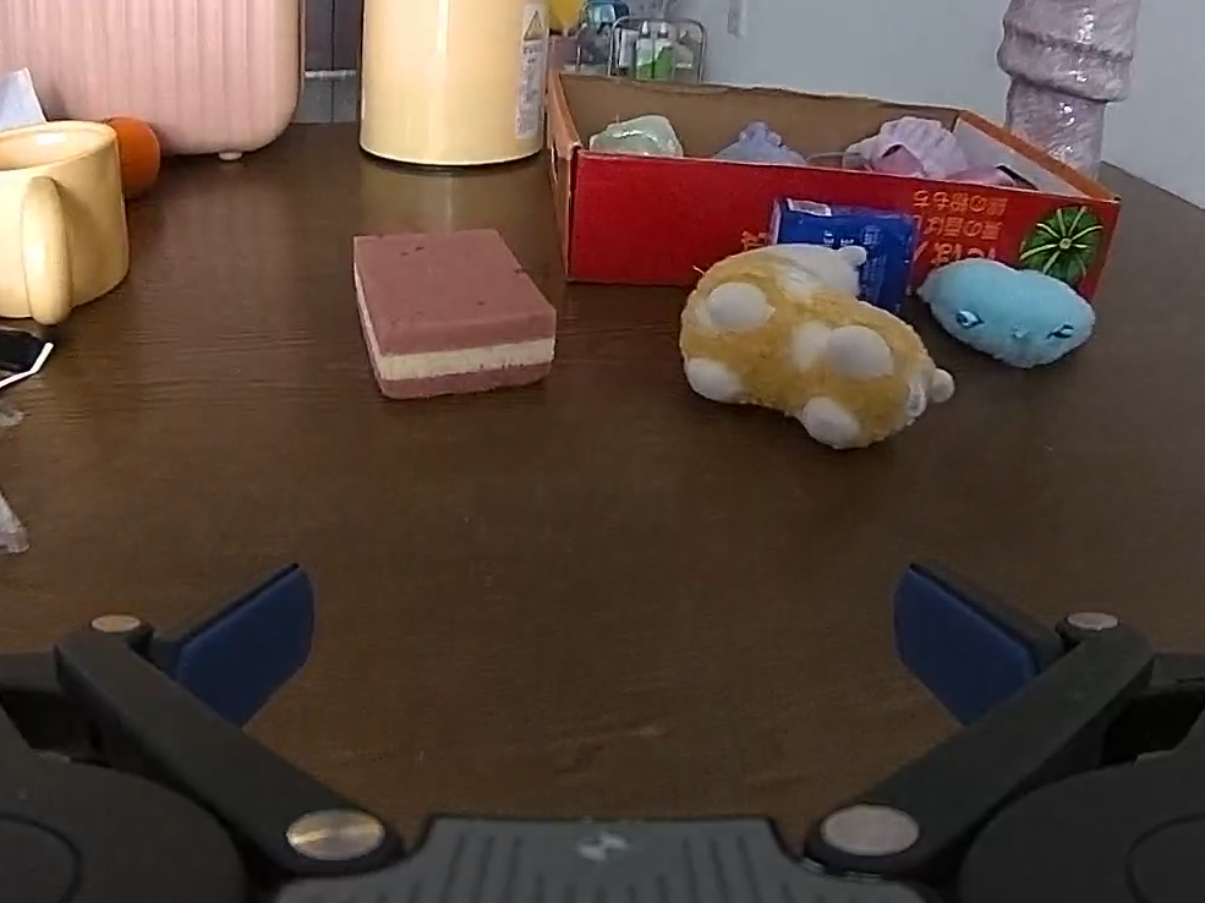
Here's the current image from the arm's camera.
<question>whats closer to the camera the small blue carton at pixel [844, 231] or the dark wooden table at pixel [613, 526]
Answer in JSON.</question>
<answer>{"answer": "dark wooden table"}</answer>
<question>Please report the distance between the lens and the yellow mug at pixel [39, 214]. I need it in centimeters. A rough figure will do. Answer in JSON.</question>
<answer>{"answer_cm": 34}</answer>
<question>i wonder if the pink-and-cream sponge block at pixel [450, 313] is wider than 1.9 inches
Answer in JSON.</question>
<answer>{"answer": true}</answer>
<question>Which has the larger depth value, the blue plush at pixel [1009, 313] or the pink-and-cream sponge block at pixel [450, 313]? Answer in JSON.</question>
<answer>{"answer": "blue plush"}</answer>
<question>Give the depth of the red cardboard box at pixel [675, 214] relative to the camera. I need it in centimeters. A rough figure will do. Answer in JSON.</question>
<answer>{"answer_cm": 46}</answer>
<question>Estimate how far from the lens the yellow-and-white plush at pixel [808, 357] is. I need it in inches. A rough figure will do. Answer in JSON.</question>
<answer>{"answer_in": 13}</answer>
